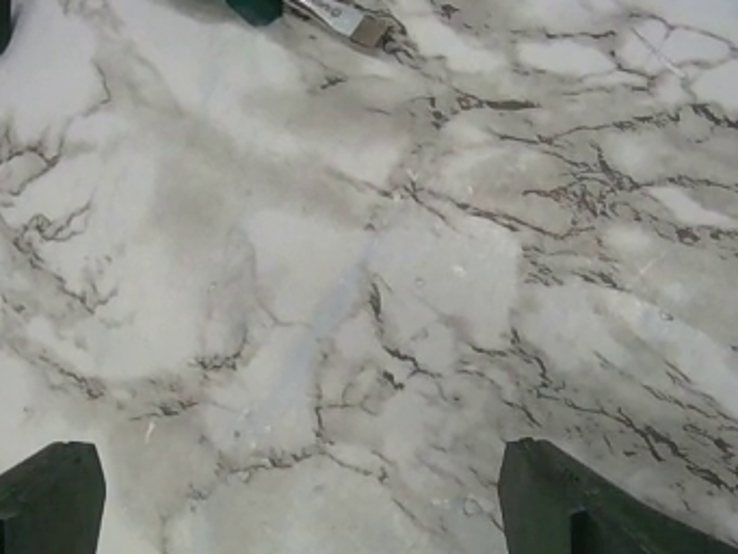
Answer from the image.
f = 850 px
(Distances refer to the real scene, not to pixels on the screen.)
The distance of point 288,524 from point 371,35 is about 0.132m.
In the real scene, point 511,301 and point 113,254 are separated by 0.130m, point to point.
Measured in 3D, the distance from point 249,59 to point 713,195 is 0.136m.
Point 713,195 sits 0.190m from the camera.
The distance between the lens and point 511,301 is 0.205m.
